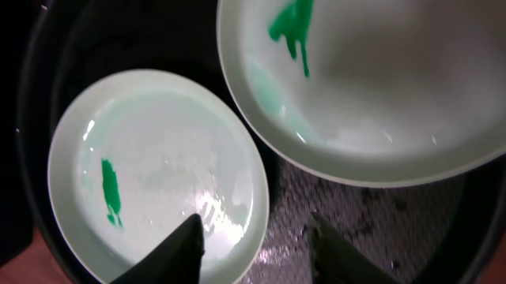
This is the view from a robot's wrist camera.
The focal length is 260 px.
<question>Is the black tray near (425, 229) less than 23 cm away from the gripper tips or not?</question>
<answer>yep</answer>
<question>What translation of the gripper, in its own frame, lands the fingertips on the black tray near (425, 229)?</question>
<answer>right: 11.6 cm, down: 5.2 cm, forward: 5.8 cm</answer>
